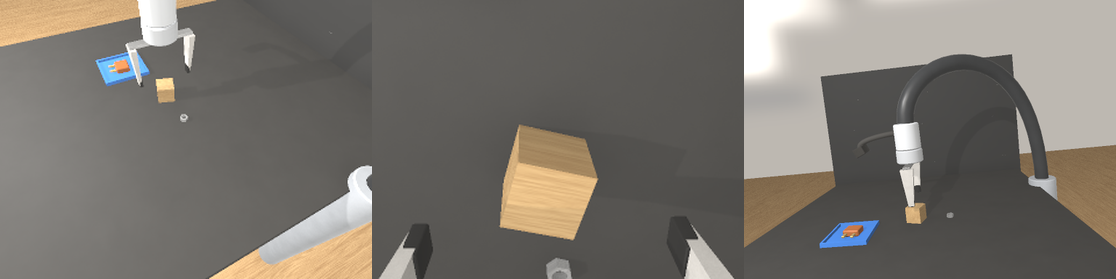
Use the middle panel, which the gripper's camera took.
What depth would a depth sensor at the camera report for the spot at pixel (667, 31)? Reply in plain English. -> The spot at pixel (667, 31) appears at a camera distance of 19.0cm.
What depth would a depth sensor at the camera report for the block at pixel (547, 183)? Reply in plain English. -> The block at pixel (547, 183) appears at a camera distance of 18.1cm.
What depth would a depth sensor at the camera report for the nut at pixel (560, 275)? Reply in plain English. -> The nut at pixel (560, 275) appears at a camera distance of 26.6cm.
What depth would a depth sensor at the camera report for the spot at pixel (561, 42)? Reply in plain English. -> The spot at pixel (561, 42) appears at a camera distance of 18.8cm.
